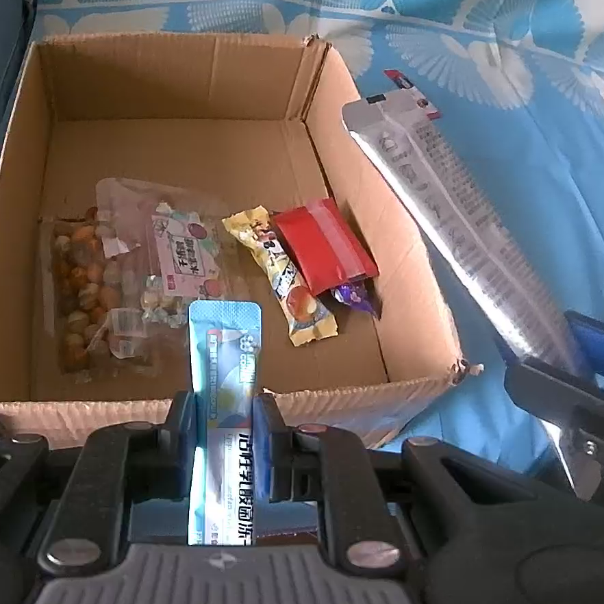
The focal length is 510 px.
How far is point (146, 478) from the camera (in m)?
0.097
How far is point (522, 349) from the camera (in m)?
0.143
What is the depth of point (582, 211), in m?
0.541
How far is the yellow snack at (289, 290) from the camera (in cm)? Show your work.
Physical size ≈ 12.2 cm
Endpoints: (243, 211), (318, 339)
Size in the image = √((318 − 243)² + (339 − 211)²) = 148 px
Distance from the camera = focal length × physical size ÷ size in the image = 510 × 12.2 ÷ 148 = 42.0 cm
